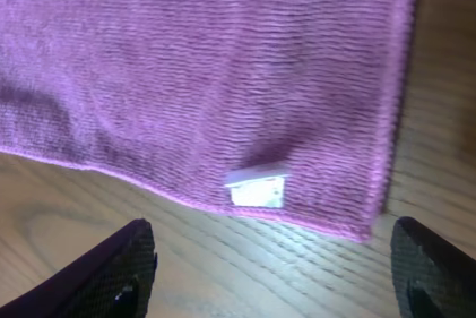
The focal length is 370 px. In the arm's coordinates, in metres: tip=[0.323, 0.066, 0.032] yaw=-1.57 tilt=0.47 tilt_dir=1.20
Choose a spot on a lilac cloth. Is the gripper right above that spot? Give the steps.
Lilac cloth: at (156, 46)
Going straight down, the gripper lands at: (319, 181)
Offset right in the image ~ -0.070 m
Offset up in the image ~ 0.046 m
Image right, in the arm's axes = (cos(yaw), sin(yaw)) = (cos(-1.57), sin(-1.57)) = (0.001, -1.000)
Image up, in the arm's axes = (-sin(yaw), cos(yaw)) = (1.000, 0.001)
Move = offset right * image right + offset up * image up = -0.070 * (0.001, -1.000) + 0.046 * (1.000, 0.001) = (0.046, 0.070) m
Goal = tip + move = (0.323, 0.066) + (0.046, 0.070) = (0.369, 0.136) m
Length of the move = sqrt(0.046**2 + 0.070**2) = 0.084 m
Lined up (within 0.02 m)? 0.084 >= 0.02, so no
